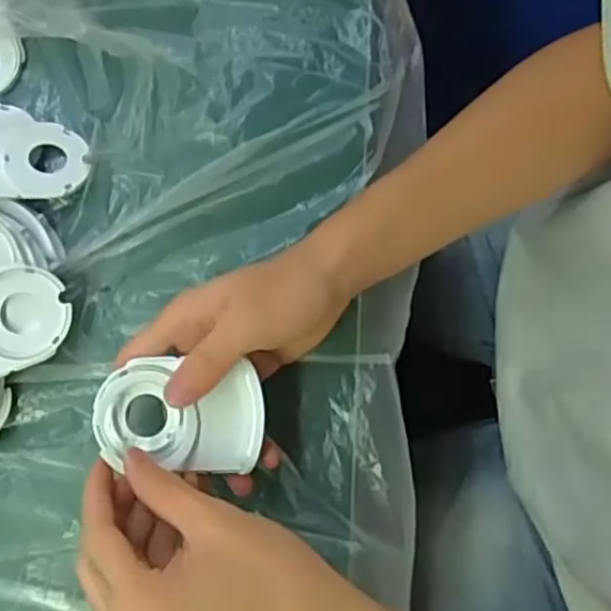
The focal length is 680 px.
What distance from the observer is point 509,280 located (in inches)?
21.31

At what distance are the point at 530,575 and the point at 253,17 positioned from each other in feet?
1.505

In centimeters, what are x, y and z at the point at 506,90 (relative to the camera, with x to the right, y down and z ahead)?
(11.5, -12.4, 39.7)

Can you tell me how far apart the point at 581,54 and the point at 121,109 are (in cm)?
28.0

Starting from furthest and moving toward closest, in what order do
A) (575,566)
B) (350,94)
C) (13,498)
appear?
(575,566), (350,94), (13,498)

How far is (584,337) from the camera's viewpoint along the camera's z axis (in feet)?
1.496

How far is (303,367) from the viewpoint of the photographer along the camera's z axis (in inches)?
15.77

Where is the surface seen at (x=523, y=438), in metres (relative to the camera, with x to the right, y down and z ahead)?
(0.153, 0.092, 0.519)

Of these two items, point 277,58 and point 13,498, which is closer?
point 13,498

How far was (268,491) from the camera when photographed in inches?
15.39

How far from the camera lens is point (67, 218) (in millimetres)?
415

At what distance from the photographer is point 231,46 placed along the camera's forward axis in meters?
0.431

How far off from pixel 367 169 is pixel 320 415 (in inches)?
5.89

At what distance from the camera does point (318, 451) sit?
0.398 metres

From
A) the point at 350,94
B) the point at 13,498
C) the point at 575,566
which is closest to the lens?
the point at 13,498

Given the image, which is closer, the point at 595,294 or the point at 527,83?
the point at 527,83

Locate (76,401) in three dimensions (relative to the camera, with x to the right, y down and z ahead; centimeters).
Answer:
(-13.4, 5.6, 39.5)

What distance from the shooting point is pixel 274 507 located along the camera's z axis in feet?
1.279

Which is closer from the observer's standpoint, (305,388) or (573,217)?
(305,388)

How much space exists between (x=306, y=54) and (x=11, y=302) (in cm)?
23.5

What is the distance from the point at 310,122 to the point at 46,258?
18.0cm

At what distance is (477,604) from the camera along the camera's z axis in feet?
1.844

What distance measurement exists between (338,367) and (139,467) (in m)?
0.132
